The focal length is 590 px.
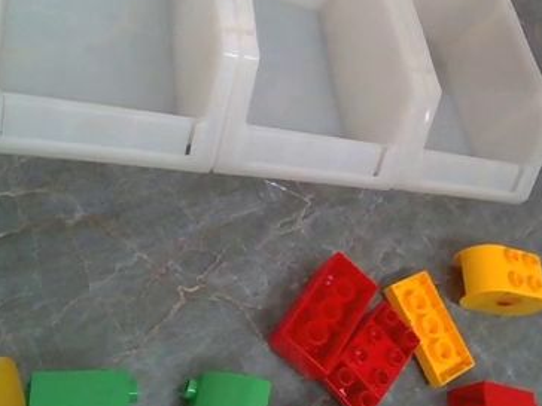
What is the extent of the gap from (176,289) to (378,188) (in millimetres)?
142

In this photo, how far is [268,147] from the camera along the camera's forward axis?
12.84 inches

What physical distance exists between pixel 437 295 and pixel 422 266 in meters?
0.029

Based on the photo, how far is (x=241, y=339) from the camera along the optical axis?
1.033ft

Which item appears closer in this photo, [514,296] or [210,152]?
[210,152]

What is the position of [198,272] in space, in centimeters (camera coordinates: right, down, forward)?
(-3.9, 3.7, 32.1)

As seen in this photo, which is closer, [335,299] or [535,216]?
[335,299]

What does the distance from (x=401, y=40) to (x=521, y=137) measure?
0.418 ft

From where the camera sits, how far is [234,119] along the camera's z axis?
0.310 meters

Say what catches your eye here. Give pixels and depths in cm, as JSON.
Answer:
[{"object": "loose bricks", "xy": [347, 327], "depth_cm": 32.0}]

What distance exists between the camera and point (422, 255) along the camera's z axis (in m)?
0.395

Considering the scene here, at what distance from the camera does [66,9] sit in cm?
35.6

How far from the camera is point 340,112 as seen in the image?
0.415 meters

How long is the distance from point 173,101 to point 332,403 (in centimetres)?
19.8

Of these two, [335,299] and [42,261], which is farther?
[335,299]

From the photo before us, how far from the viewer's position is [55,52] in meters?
0.340

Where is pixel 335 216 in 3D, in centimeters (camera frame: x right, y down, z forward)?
(4.2, 0.8, 37.8)

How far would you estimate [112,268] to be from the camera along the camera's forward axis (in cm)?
30.3
